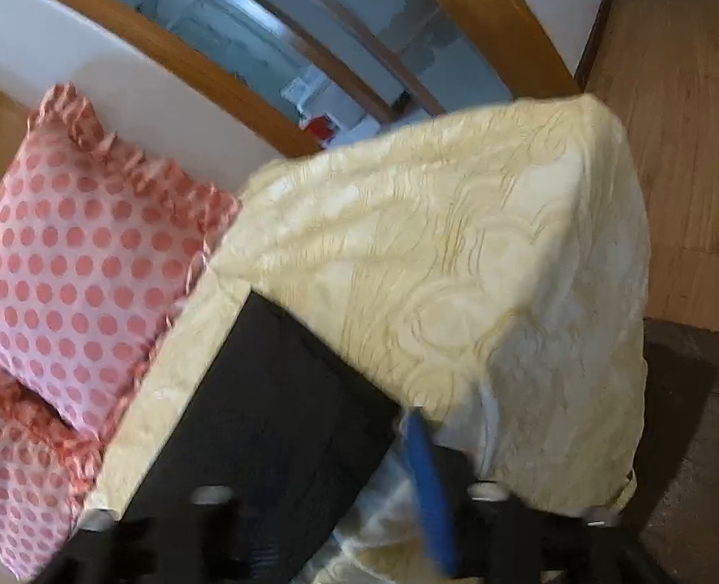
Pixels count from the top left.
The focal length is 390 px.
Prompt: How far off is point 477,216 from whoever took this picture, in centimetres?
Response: 15.7

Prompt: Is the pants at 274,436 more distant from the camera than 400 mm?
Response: no

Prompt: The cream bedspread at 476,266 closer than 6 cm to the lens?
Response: no

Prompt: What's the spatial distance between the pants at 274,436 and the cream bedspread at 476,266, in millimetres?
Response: 113

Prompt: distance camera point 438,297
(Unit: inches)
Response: 5.9

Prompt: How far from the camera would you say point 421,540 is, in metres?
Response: 0.122

